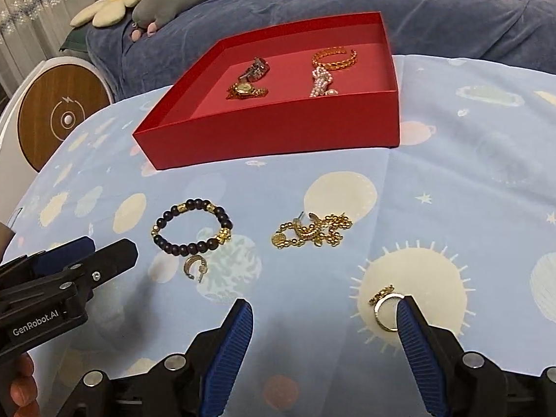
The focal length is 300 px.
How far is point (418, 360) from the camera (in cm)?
9.0
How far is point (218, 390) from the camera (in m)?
0.075
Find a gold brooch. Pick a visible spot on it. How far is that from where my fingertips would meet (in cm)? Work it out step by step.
Where the fingertips would meet: pixel (325, 306), depth ≈ 12.9 cm
Gold brooch: pixel (321, 231), depth ≈ 19.2 cm
Ahead = object depth - fingertip depth = 19.2 - 12.9 = 6.3 cm
Right of the fingertips ≈ -0.2 cm
Down from the fingertips ≈ -3.1 cm
Distance = √(ahead² + right² + down²) = √(6.3² + (-0.2)² + (-3.1)²) = 7.0 cm
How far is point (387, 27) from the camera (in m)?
0.636
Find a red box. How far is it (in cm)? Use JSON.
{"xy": [193, 125], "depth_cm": 22.3}
